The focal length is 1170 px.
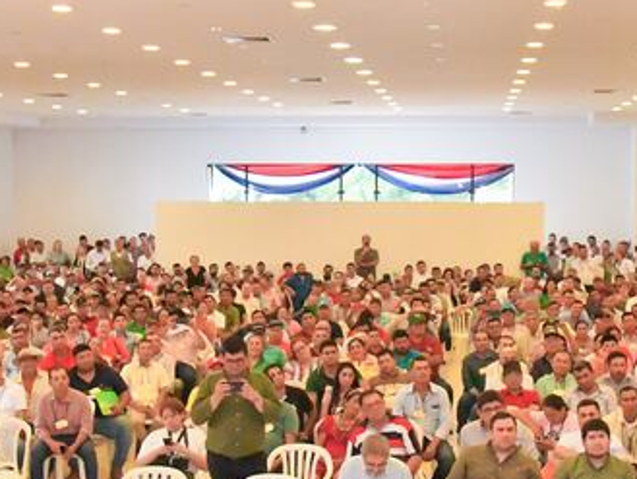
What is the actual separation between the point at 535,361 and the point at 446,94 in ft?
33.4

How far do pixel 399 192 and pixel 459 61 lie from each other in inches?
538

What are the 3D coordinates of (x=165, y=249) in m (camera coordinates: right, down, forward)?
(-2.89, 0.19, 22.25)

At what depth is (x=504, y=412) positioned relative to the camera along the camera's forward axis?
6474 mm

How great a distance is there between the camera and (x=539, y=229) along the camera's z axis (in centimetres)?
2178

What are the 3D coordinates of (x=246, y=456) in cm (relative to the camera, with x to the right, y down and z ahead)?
(-46, 139, 740)

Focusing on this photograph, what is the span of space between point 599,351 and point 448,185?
18.1m

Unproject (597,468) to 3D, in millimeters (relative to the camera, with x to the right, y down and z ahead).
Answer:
(1524, 1247, 6251)

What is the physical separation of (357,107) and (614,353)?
48.4ft

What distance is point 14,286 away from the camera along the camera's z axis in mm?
17844

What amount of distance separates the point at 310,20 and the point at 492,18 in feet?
5.54

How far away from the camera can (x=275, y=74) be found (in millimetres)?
16253

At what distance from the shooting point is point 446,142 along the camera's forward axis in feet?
90.4

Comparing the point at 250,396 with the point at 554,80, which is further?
the point at 554,80

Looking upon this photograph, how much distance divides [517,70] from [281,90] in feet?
15.0

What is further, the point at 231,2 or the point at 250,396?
the point at 231,2

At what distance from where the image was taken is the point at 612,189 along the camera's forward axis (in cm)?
2700

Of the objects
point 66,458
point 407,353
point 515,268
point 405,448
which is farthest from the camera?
point 515,268

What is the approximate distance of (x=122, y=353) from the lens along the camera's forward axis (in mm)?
11259

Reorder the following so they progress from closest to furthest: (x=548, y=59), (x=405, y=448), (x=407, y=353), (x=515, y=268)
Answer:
(x=405, y=448)
(x=407, y=353)
(x=548, y=59)
(x=515, y=268)

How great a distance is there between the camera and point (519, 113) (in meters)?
25.0

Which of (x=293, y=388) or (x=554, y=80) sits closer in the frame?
(x=293, y=388)

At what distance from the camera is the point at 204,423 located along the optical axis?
8.08 metres
